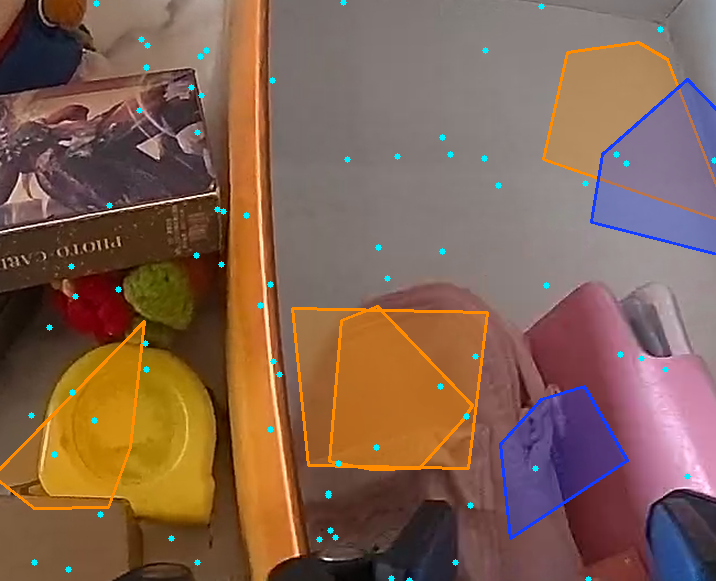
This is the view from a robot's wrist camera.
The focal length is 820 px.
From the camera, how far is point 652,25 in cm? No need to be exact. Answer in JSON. {"answer_cm": 36}
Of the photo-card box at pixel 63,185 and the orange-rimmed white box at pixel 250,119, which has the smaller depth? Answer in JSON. {"answer": "orange-rimmed white box"}
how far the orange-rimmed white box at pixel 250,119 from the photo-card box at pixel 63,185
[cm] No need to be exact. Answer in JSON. {"answer_cm": 7}
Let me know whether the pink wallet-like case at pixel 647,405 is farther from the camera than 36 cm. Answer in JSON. {"answer": false}
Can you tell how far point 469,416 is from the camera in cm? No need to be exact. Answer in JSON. {"answer_cm": 19}
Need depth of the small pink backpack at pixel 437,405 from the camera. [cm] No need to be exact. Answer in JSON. {"answer_cm": 20}
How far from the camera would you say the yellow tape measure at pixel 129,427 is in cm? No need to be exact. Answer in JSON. {"answer_cm": 22}
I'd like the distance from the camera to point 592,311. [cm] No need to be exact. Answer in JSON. {"answer_cm": 21}
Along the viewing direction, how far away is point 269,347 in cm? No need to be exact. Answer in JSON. {"answer_cm": 14}
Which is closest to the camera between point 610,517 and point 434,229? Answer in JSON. {"answer": "point 610,517"}
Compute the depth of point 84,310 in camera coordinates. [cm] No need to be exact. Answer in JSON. {"answer_cm": 22}
